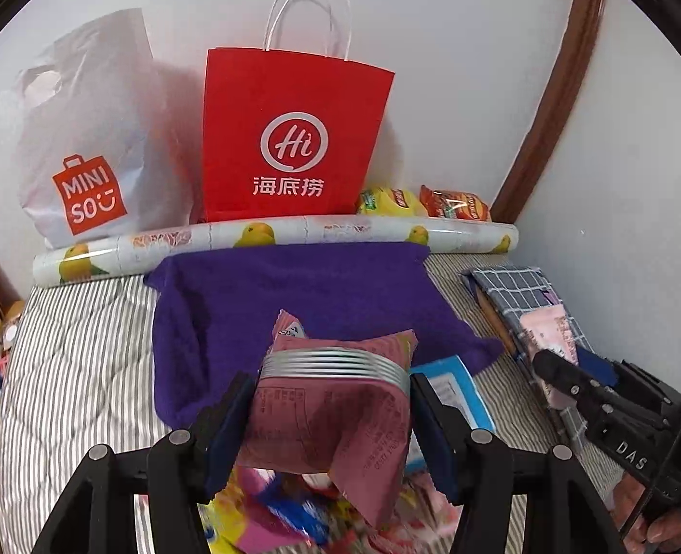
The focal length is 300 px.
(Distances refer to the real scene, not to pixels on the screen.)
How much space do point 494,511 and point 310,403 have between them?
64 millimetres

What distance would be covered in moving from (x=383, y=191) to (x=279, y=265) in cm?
25.4

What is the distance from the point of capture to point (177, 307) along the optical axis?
26.2cm

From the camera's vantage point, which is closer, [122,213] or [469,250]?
[122,213]

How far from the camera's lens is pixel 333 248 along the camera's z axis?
397 millimetres

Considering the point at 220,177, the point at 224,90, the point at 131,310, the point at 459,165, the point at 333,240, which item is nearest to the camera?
the point at 224,90

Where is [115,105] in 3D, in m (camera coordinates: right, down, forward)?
(-0.221, -0.179, 0.194)

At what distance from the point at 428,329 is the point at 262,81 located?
352 mm

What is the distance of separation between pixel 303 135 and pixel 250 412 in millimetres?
328

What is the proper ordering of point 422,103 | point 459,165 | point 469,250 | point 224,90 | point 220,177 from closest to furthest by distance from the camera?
point 224,90
point 220,177
point 422,103
point 469,250
point 459,165

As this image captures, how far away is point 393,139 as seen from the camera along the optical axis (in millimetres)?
503

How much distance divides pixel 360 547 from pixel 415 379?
5.58 inches

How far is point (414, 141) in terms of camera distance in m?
0.517

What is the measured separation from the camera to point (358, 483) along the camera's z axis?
0.082 meters

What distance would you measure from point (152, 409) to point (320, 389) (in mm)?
230

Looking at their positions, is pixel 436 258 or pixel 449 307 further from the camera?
pixel 436 258

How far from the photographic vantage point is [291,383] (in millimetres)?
90

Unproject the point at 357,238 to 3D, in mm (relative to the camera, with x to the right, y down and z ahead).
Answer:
(24, -54, 411)

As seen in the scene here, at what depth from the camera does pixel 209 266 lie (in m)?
0.326

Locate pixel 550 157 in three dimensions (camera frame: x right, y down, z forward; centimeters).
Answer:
(51.3, -30.4, 54.8)

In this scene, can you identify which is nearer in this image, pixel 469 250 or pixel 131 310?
pixel 131 310

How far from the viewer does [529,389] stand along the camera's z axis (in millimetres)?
336

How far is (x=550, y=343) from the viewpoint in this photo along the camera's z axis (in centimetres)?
16.0
